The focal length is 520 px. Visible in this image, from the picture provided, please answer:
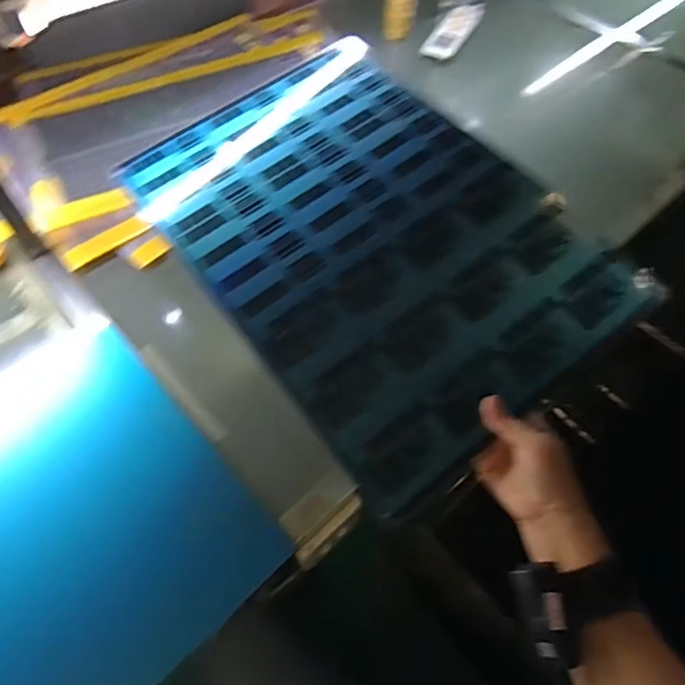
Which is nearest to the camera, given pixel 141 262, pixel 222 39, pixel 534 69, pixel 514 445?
pixel 514 445

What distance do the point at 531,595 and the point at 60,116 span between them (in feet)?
2.960

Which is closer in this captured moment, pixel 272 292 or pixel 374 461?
pixel 374 461

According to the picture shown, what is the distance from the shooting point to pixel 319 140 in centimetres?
59.2

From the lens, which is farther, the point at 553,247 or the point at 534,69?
the point at 534,69

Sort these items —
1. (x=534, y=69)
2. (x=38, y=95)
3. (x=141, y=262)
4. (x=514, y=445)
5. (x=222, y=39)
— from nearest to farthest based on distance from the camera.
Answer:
(x=514, y=445) < (x=141, y=262) < (x=38, y=95) < (x=222, y=39) < (x=534, y=69)

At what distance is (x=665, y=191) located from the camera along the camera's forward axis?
2.501ft

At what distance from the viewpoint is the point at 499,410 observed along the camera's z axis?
0.465 metres

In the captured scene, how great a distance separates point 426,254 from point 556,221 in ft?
0.438

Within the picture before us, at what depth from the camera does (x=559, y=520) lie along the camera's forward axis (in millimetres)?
428

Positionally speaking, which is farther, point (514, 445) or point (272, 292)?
point (272, 292)

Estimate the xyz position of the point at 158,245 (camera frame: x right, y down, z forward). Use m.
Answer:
(-0.245, -0.129, 0.689)

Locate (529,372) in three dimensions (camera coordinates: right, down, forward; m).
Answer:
(0.174, 0.028, 0.485)

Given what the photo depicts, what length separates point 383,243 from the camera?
529 mm

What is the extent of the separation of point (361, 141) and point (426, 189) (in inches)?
3.94

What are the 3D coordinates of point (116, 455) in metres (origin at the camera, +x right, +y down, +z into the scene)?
(-0.288, 0.144, 0.660)

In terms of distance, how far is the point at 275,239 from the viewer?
0.538 meters

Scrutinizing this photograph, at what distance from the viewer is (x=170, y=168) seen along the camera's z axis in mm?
604

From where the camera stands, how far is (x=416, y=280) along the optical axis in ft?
1.659

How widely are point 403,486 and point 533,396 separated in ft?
0.480

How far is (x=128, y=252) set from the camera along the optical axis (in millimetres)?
682

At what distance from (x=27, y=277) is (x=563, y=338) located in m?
0.650

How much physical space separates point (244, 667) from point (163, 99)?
0.840 m
